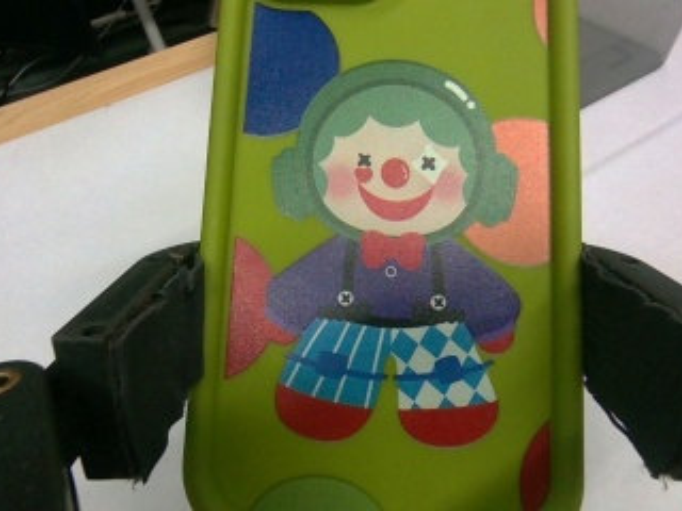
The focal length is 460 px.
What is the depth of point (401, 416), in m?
0.080
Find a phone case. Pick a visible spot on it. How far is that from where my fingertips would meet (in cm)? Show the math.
Where the fingertips would meet: at (382, 282), depth ≈ 11.2 cm
Phone case: at (386, 399), depth ≈ 8.0 cm
Ahead = object depth − fingertip depth = 8.0 − 11.2 = -3.2 cm
Right of the fingertips ≈ -0.2 cm
Down from the fingertips ≈ 1.8 cm
Distance = √(ahead² + right² + down²) = √((-3.2)² + (-0.2)² + 1.8²) = 3.7 cm
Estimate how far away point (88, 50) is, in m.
1.406
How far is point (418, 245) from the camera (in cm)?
8.3
